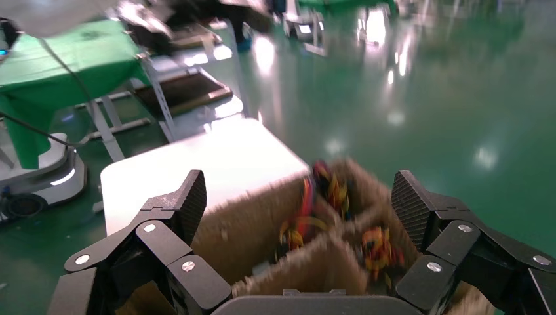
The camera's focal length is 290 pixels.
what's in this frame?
A wrist-view shot of two black gripper fingers over an open, divided cardboard box with bundles of colorful wires, in a room with a shiny green floor.

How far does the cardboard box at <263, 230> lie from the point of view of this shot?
0.45 metres.

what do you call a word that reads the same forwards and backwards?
It's called a palindrome, like "level".

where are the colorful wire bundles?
They're inside the compartments of the open cardboard box.

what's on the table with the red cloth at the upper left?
That cloth is green, not red.

